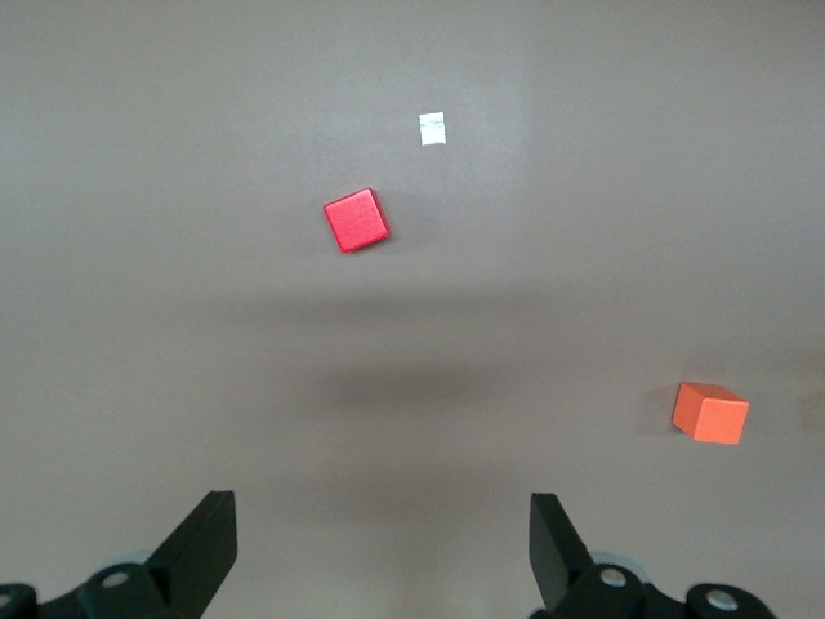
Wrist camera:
Could you tell me the width of the red block located at x=356, y=218?
Answer:
2.0 inches
please estimate depth for the red block located at x=356, y=218
Answer:
18.7 inches
